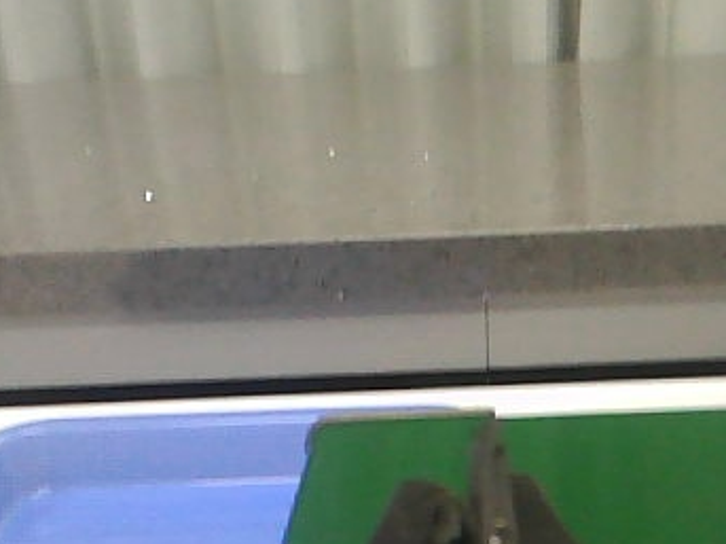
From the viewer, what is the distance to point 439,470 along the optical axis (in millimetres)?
401

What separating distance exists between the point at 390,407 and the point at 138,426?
0.127 metres

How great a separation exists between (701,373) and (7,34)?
87.1 cm

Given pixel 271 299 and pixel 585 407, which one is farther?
pixel 271 299

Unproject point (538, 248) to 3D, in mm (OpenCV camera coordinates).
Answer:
(100, -13, 586)

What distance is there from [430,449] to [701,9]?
2.761 ft

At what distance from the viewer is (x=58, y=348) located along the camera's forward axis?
2.093 ft

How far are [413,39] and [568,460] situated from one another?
81.5cm

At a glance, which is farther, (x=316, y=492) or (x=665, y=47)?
(x=665, y=47)

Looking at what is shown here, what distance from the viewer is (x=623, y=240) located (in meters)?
0.580

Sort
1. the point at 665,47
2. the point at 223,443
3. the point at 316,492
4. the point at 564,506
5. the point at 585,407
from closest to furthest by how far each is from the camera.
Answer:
the point at 564,506 < the point at 316,492 < the point at 223,443 < the point at 585,407 < the point at 665,47

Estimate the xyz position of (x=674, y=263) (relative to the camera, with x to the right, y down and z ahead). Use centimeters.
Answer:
(17.8, -0.5, 58.3)

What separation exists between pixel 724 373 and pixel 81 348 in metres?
0.385

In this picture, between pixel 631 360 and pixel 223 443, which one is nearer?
pixel 223 443

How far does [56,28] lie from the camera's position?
1.168m

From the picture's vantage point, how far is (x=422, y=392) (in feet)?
2.042

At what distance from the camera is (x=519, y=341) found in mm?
611

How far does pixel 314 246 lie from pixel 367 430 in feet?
0.607

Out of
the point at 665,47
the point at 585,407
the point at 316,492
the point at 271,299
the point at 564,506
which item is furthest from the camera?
the point at 665,47

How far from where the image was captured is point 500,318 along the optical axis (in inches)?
23.88

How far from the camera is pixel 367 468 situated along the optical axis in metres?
0.408

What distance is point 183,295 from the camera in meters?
0.617

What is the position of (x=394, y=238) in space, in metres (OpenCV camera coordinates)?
(0.018, -0.019, 0.593)
